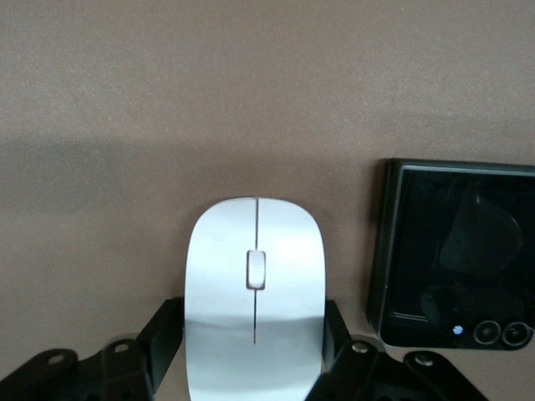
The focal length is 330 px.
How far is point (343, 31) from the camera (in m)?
0.131
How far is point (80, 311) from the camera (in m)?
0.150
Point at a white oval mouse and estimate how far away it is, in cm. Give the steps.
Position in the image: (255, 292)
Opposite edges: (185, 299), (324, 299)
Apparent size = 324 - 185 = 139 px
Real size ~ 5.5 cm
Depth = focal length * real size / apparent size = 330 * 5.5 / 139 = 13.1 cm
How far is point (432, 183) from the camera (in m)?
0.129
